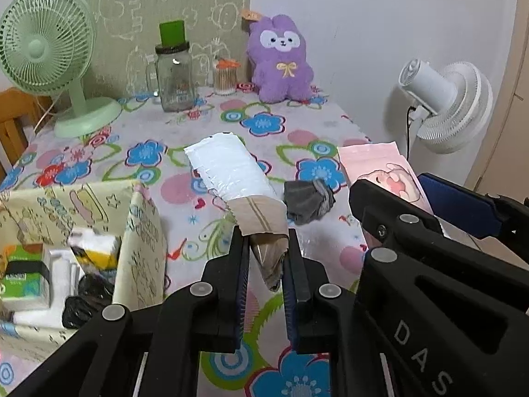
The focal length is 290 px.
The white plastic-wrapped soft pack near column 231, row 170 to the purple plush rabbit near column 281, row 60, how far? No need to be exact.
Approx. 20 inches.

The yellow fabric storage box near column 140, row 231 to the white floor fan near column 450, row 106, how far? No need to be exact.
Approx. 31 inches.

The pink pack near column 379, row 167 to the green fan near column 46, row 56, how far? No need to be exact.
Approx. 21 inches.

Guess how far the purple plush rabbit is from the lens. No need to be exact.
Approx. 23 inches.

